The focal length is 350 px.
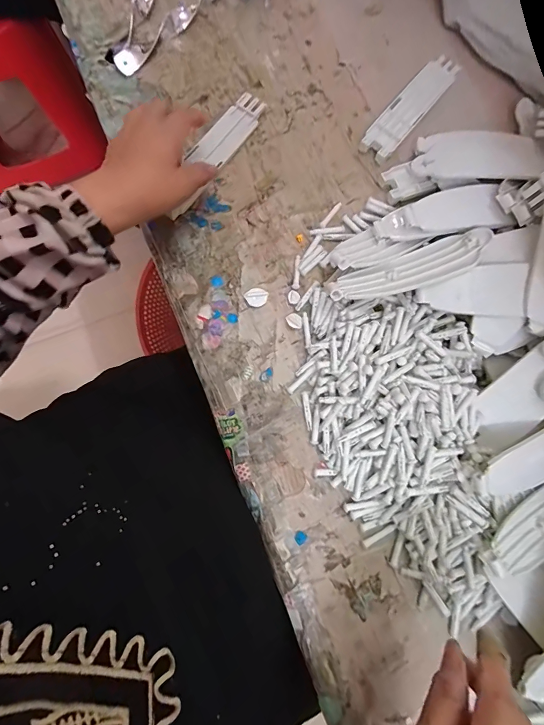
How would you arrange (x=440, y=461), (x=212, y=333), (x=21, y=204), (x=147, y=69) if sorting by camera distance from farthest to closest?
1. (x=147, y=69)
2. (x=212, y=333)
3. (x=440, y=461)
4. (x=21, y=204)

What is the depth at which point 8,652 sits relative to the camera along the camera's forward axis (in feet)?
0.46

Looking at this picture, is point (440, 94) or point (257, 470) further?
point (440, 94)

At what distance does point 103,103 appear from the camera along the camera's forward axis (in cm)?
42.0

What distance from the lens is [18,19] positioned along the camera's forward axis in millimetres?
717

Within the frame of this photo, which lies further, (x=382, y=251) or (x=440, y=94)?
(x=440, y=94)

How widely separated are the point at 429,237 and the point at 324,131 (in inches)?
7.54

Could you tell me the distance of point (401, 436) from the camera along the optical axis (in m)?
0.33

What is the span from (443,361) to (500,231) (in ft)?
0.51

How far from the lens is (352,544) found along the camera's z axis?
1.098 feet

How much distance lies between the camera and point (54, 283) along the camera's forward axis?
0.971 ft

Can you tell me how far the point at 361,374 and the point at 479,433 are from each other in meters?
0.13

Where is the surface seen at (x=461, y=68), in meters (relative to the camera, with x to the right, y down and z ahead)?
(0.248, -0.386, 0.462)

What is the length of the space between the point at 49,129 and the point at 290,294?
55.69 inches

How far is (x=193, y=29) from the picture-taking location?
450 millimetres

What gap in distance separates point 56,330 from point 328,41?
0.97 metres

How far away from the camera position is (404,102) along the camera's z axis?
1.435ft

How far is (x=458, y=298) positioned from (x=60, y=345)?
1.09 m

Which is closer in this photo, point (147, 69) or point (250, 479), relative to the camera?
point (250, 479)

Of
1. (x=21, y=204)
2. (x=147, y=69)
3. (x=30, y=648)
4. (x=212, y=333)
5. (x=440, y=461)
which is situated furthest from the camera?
(x=147, y=69)

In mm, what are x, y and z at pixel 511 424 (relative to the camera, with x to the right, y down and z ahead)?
(221, 57, 325)

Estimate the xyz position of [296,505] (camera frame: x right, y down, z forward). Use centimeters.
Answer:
(2.4, 13.9, 34.0)

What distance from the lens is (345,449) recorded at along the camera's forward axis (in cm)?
33.2
